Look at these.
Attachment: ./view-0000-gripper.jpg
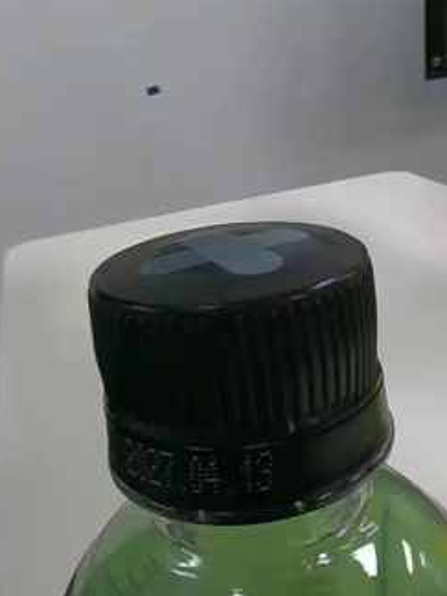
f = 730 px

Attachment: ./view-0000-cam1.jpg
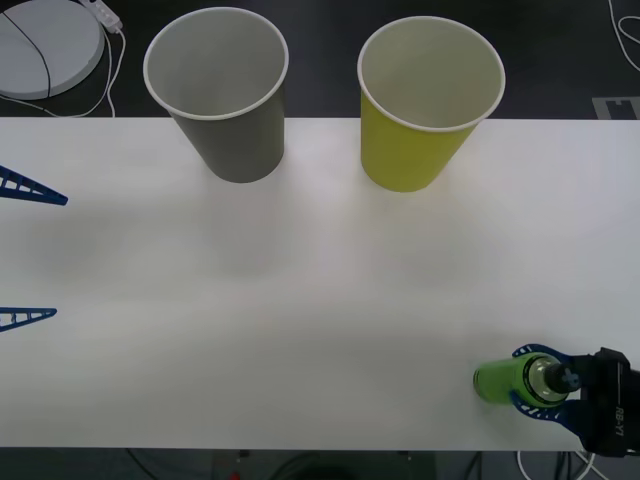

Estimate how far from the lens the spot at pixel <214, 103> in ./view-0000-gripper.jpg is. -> By my estimate, the spot at pixel <214, 103> in ./view-0000-gripper.jpg is 1.87 metres from the camera.
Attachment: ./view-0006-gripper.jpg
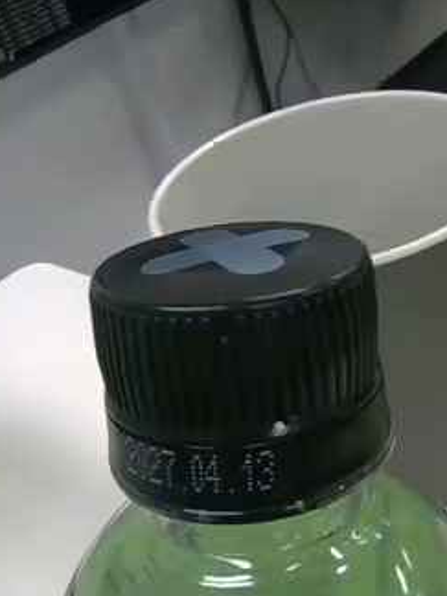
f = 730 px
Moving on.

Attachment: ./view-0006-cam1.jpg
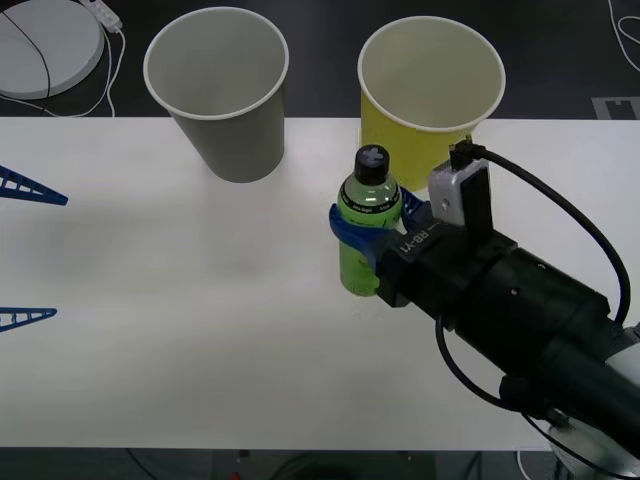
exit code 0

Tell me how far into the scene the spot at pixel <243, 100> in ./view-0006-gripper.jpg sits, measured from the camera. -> The scene depth at the spot at pixel <243, 100> in ./view-0006-gripper.jpg is 2.39 metres.
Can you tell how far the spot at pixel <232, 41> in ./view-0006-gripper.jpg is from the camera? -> The photo places the spot at pixel <232, 41> in ./view-0006-gripper.jpg at a depth of 2.30 metres.
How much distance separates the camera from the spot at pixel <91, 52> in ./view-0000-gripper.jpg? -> The spot at pixel <91, 52> in ./view-0000-gripper.jpg appears at a camera distance of 1.76 metres.
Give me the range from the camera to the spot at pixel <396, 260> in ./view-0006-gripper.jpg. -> The depth of the spot at pixel <396, 260> in ./view-0006-gripper.jpg is 0.32 metres.
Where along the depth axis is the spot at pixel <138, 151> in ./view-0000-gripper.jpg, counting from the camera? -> The spot at pixel <138, 151> in ./view-0000-gripper.jpg appears at a camera distance of 1.85 metres.
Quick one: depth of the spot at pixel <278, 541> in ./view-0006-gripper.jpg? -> The z-distance from the camera to the spot at pixel <278, 541> in ./view-0006-gripper.jpg is 0.09 metres.
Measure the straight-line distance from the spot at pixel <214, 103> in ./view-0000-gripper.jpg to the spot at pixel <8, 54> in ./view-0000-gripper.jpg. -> distance from the spot at pixel <214, 103> in ./view-0000-gripper.jpg to the spot at pixel <8, 54> in ./view-0000-gripper.jpg is roughly 0.48 metres
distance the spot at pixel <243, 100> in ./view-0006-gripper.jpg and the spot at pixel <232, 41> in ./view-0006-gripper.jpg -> The real-world distance between the spot at pixel <243, 100> in ./view-0006-gripper.jpg and the spot at pixel <232, 41> in ./view-0006-gripper.jpg is approximately 0.18 metres.
